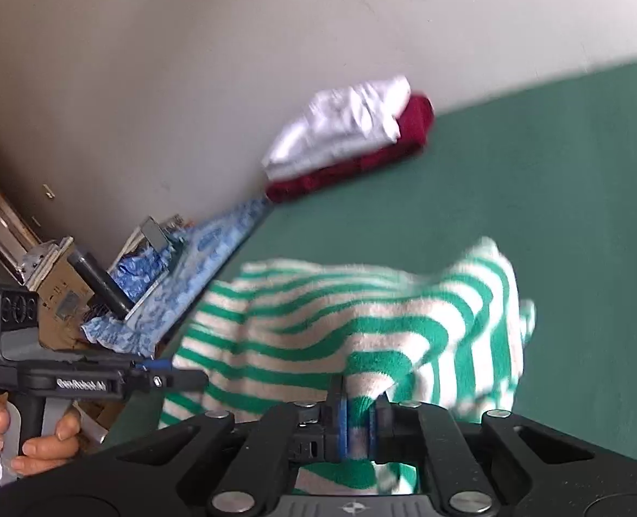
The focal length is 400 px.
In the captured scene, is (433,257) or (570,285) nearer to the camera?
(570,285)

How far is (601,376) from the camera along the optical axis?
0.18m

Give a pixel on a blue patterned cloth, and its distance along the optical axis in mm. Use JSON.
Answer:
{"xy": [201, 257], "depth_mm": 817}

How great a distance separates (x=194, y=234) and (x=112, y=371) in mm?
755

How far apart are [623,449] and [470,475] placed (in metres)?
0.17

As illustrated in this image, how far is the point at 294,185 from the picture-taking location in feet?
2.12

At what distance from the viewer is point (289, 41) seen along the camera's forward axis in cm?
65.3

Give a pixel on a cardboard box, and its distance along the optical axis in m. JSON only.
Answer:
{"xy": [62, 295], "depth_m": 1.098}

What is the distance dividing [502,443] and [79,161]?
4.967ft

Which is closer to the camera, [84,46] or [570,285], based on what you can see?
[570,285]

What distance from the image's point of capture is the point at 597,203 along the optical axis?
27.9 centimetres

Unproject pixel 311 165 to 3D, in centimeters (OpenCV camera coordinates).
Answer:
(-1.1, -14.2, 60.7)

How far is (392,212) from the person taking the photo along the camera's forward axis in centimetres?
46.7

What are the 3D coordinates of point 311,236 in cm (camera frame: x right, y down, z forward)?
(-1.0, -3.0, 54.8)

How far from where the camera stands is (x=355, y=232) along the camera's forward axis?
1.589ft

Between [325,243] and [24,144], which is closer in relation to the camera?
[325,243]

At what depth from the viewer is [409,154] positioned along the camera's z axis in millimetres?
527

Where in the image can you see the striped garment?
(362, 324)

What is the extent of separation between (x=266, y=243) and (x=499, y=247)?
0.38 metres

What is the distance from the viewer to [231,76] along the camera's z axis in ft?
2.49
